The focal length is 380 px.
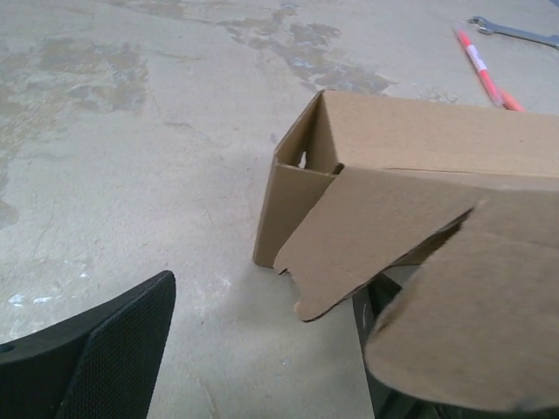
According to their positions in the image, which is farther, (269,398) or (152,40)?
(152,40)

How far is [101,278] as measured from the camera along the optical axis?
19.6 centimetres

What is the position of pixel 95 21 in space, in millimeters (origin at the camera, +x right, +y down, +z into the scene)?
(-152, -156, 313)

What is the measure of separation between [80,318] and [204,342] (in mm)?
105

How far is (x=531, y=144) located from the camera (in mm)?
180

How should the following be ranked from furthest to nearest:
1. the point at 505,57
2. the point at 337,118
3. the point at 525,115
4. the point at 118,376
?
the point at 505,57, the point at 525,115, the point at 337,118, the point at 118,376

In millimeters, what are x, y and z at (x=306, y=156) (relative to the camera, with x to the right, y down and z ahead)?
(15, -29, 208)

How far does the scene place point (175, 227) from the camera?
22.4 centimetres

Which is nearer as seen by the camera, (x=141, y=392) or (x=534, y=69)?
(x=141, y=392)

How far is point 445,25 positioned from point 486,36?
66mm

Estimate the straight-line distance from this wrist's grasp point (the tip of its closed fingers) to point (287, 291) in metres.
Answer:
0.07

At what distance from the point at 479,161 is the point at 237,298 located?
140mm

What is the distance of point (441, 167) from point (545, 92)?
1.321ft

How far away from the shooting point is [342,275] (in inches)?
4.30

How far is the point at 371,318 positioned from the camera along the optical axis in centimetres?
12.0

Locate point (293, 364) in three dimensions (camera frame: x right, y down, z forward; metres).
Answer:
(0.008, 0.081, 0.195)

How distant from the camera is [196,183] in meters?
0.24

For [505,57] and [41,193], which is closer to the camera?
[41,193]

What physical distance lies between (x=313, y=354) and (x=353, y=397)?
29mm

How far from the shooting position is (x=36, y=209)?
0.21m

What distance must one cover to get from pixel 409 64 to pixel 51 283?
384 mm

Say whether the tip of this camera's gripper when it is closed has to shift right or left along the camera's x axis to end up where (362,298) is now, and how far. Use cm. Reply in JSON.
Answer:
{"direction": "right", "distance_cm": 3.4}

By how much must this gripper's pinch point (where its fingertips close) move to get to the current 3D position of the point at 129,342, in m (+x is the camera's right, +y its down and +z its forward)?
(-0.036, 0.010, -0.047)

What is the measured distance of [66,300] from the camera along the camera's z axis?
18.6 centimetres

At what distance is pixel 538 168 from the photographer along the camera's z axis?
0.553 ft

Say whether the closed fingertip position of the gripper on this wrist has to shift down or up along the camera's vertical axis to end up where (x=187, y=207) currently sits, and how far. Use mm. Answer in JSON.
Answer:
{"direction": "up", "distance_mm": 27}

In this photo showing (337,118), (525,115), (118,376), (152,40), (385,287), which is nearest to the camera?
(118,376)
